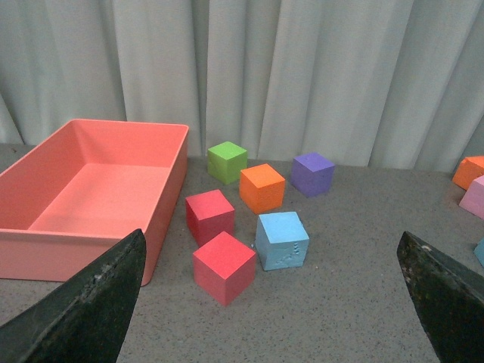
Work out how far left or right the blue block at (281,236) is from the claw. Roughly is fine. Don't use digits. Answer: forty-eight millimetres right
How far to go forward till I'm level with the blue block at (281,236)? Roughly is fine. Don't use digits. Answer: two hundred fifty-three millimetres
